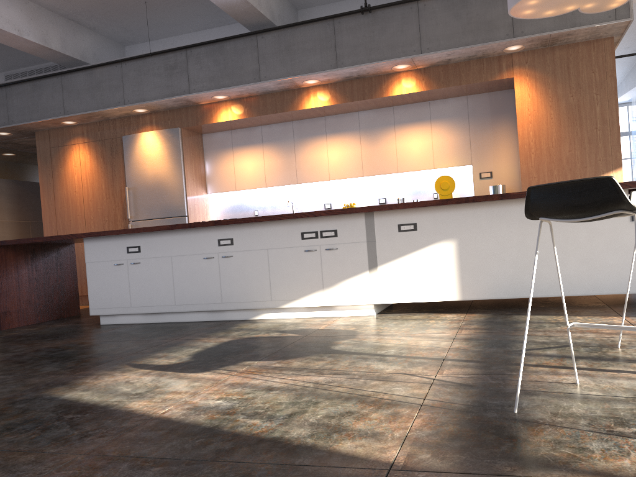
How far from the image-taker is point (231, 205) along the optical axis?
8.41m

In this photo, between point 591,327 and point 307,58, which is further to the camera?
point 307,58

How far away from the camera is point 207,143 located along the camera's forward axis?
8224 mm

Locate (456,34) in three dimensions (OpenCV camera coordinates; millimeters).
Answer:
(1280, -2400, 6110)

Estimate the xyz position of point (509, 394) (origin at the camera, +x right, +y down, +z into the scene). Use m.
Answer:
(0.69, 0.59, 2.25)

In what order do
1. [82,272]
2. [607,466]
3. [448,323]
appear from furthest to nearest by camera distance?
[82,272] > [448,323] > [607,466]

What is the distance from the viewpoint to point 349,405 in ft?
7.46

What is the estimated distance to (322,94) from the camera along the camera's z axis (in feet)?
23.3

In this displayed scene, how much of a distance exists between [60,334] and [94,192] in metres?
3.55

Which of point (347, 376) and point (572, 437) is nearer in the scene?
point (572, 437)

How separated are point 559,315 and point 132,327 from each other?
3881 millimetres

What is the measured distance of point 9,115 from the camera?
797cm

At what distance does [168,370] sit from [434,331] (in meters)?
1.79

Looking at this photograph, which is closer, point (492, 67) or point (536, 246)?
point (536, 246)

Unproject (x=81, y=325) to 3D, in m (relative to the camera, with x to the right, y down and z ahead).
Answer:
(-2.76, 0.79, 5.84)

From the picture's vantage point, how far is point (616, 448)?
1639mm

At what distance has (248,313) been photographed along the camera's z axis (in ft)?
17.2

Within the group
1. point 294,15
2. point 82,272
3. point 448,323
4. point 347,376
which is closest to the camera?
point 347,376

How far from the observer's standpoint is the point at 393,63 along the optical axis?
6.44 meters

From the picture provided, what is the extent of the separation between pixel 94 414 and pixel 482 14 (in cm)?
555

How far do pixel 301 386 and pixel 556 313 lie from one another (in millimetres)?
2419

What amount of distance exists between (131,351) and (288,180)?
432 cm

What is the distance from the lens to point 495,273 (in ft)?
14.8
